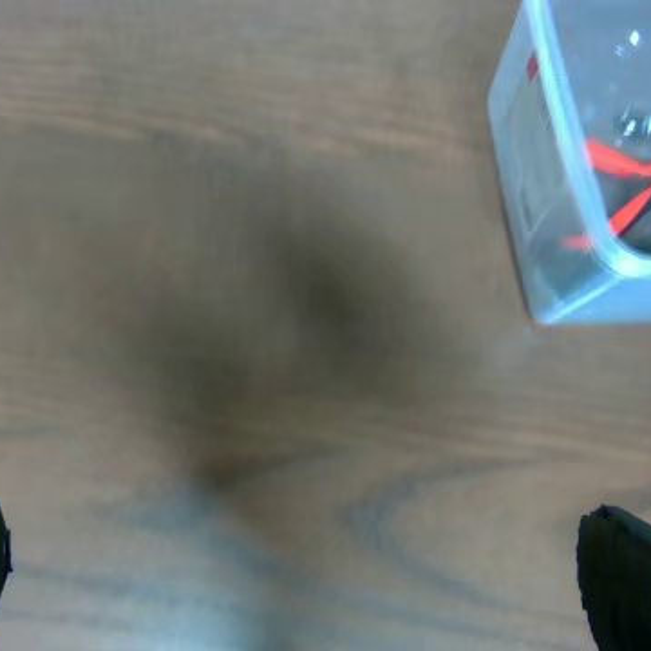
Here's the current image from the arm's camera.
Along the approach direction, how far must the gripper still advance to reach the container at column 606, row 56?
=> 366 mm
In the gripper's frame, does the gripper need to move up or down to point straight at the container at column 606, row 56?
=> up
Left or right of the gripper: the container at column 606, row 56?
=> right
